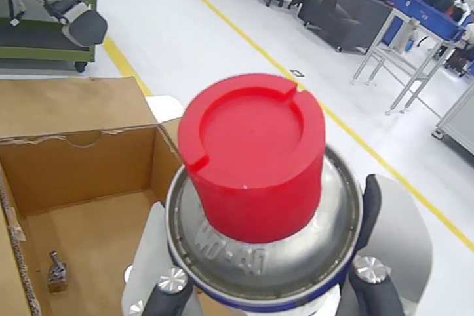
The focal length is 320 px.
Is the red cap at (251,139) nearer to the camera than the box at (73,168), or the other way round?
That would be the red cap.
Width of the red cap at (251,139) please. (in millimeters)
Looks like 33mm.
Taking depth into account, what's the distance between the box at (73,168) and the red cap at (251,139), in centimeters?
About 52cm apart.
